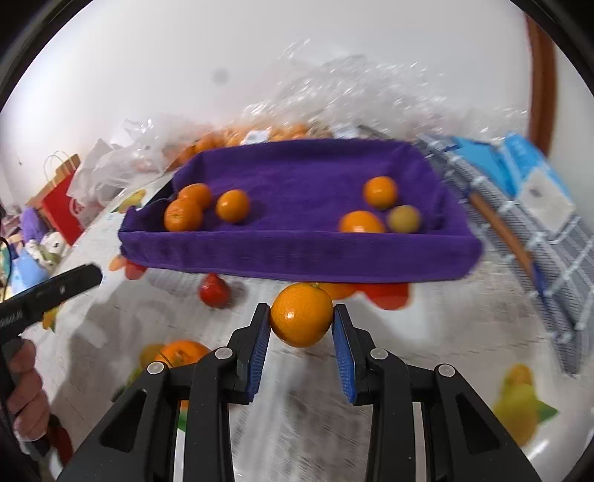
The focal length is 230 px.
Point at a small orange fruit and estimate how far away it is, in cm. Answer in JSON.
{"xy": [302, 310], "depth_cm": 10.5}
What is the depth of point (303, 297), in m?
0.110
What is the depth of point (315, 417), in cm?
10.3
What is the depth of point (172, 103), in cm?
41.8
